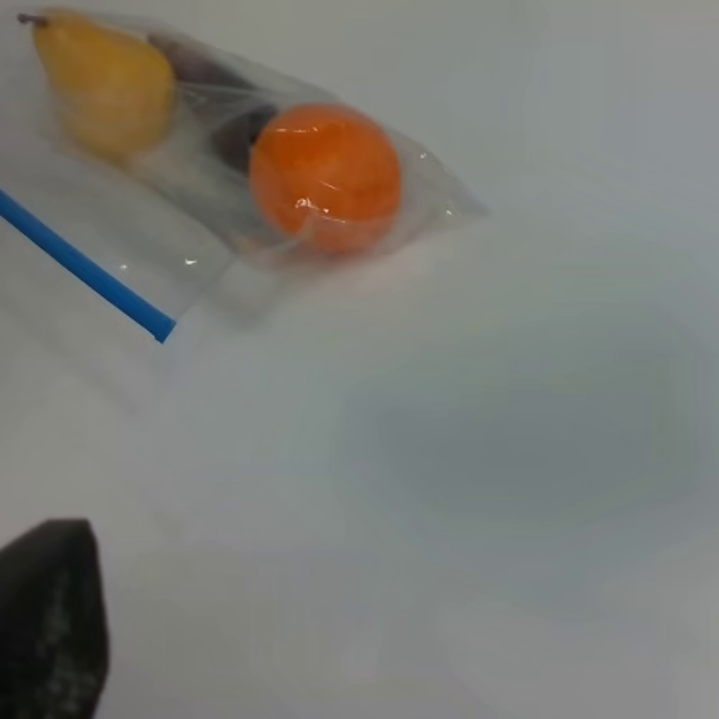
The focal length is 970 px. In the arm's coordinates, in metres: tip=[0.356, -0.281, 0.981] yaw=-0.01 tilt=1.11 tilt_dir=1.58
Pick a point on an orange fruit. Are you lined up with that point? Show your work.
Orange fruit: at (323, 174)
Where the gripper would land if lowered straight down: below the image
Offset right in the image: about -0.072 m
Offset up in the image: about 0.321 m
Image right, in the arm's axes = (cos(yaw), sin(yaw)) = (cos(-0.01), sin(-0.01)) = (1.000, -0.010)
Image up, in the arm's axes = (-sin(yaw), cos(yaw)) = (0.010, 1.000)
Move = offset right * image right + offset up * image up = -0.072 * (1.000, -0.010) + 0.321 * (0.010, 1.000) = (-0.069, 0.322) m
Target = tip + move = (0.356, -0.281) + (-0.069, 0.322) = (0.287, 0.041) m
Length of the move = sqrt((-0.069)^2 + 0.322^2) = 0.329 m
Lined up (within 0.02 m)? 0.329 >= 0.02, so no
